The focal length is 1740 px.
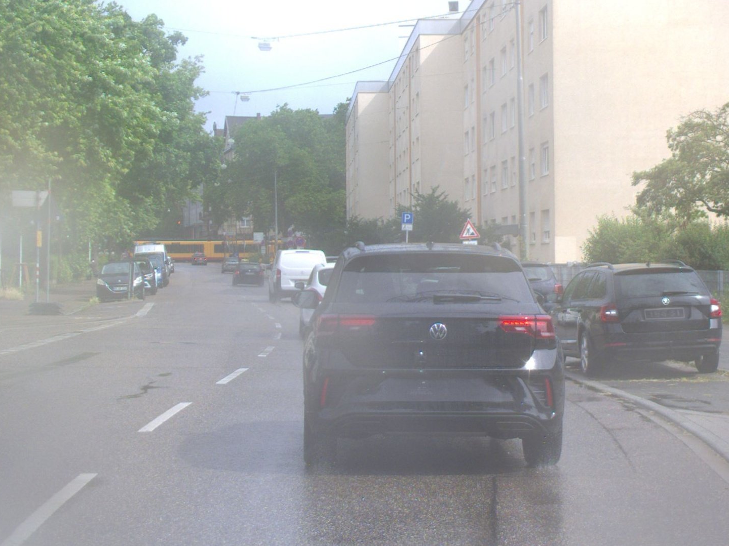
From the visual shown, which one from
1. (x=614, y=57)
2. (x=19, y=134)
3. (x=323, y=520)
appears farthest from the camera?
(x=614, y=57)

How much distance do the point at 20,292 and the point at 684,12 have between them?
92.6 ft

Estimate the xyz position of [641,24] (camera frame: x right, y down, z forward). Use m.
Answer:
(10.96, -9.78, 68.65)

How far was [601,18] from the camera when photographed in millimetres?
68559

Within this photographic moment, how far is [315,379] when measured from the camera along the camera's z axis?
36.1ft

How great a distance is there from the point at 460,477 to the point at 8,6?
134ft

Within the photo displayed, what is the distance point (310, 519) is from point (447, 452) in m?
0.96

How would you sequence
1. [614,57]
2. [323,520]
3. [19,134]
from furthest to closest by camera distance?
[614,57] > [19,134] > [323,520]

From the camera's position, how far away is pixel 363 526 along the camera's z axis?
9103 millimetres

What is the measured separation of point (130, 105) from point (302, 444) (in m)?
40.0

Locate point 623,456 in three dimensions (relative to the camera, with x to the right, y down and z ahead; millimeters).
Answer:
(1920, 1349, 12856)

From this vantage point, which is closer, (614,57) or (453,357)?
(453,357)

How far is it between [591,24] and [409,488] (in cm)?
5939

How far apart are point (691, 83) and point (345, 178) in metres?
59.5

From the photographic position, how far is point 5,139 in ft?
159

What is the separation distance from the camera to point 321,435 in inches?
433

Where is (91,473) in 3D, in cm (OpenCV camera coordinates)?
(-182, 133, 1158)

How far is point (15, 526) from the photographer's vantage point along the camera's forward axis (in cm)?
930

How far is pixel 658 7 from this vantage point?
68637 mm

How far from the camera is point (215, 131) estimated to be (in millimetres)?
76388

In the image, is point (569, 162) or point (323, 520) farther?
point (569, 162)

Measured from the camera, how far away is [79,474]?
11.5 m

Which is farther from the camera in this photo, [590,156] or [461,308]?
[590,156]
